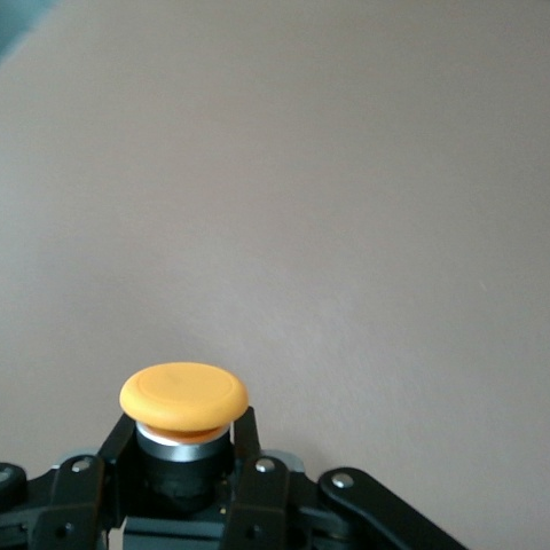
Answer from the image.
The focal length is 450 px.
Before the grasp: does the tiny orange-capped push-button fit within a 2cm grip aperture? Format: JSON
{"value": false}
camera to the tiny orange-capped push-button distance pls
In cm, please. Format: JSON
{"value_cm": 12.3}
